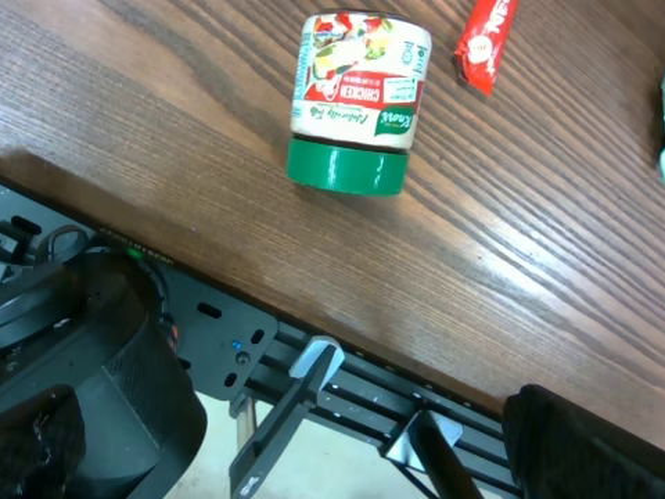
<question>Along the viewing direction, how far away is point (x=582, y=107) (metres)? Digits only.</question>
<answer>0.313</answer>
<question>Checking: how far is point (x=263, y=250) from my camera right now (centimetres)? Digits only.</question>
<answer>29.4</answer>
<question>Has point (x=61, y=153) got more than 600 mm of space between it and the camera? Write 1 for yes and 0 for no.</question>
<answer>0</answer>
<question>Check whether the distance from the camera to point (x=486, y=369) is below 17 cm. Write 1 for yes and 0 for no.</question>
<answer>0</answer>
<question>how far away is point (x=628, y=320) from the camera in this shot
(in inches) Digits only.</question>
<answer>15.0</answer>
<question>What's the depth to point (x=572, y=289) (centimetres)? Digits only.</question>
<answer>35.8</answer>
